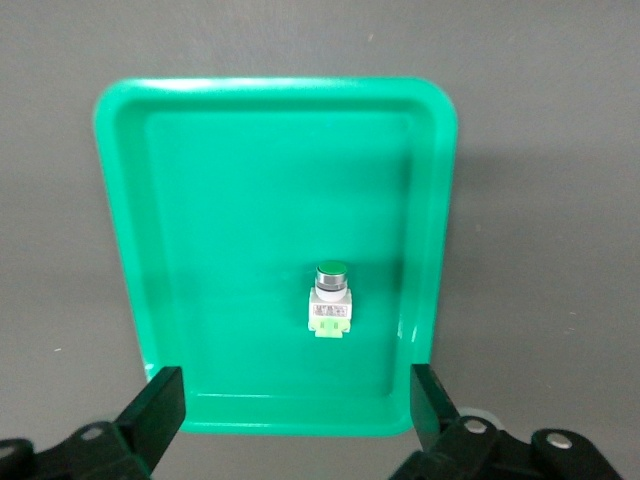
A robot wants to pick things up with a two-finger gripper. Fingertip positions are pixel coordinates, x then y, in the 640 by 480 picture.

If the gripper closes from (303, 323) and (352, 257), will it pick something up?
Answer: Yes

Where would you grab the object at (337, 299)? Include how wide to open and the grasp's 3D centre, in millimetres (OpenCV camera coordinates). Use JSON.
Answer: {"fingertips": [[298, 294], [362, 294]], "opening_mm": 57, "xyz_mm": [7, 45, 349]}

